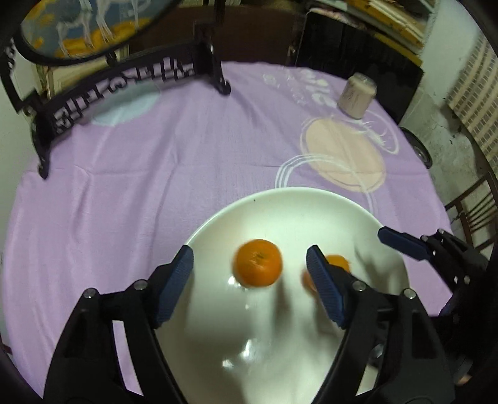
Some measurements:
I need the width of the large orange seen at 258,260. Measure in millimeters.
38 mm
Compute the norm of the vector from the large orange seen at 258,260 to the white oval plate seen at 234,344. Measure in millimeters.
84 mm
